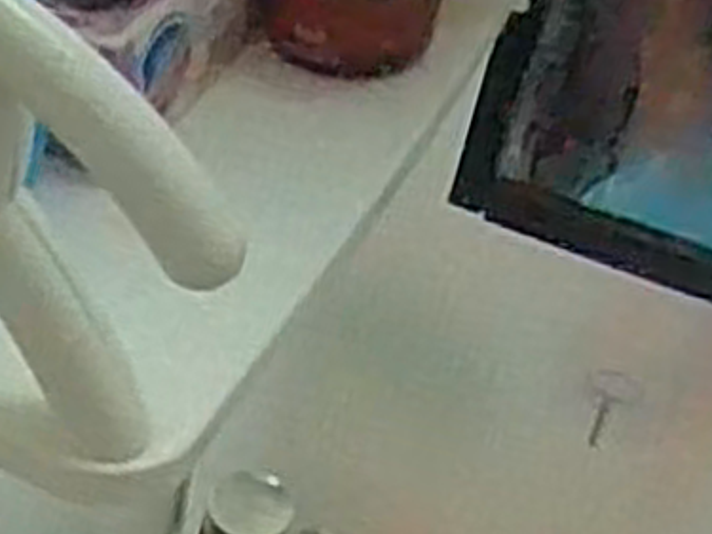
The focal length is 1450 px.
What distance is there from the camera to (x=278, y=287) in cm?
32.1

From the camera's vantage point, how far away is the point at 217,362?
295 millimetres

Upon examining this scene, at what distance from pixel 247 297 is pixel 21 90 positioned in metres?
0.106

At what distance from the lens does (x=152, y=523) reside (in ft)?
2.684

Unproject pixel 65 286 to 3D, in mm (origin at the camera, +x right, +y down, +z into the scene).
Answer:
(-51, 3, 251)

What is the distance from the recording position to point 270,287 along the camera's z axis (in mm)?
322

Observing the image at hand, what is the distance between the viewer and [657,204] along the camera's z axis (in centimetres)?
102.5

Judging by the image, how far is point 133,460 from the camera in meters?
0.268

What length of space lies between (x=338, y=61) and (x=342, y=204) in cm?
6.4

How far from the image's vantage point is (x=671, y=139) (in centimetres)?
101.8

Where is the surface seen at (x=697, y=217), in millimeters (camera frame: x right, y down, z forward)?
(225, -32, 1025)

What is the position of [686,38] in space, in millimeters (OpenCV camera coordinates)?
(210, -147, 997)

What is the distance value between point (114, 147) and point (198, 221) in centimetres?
1.8

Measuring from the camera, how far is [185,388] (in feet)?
0.934

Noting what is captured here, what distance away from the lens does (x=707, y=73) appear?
100.7 cm
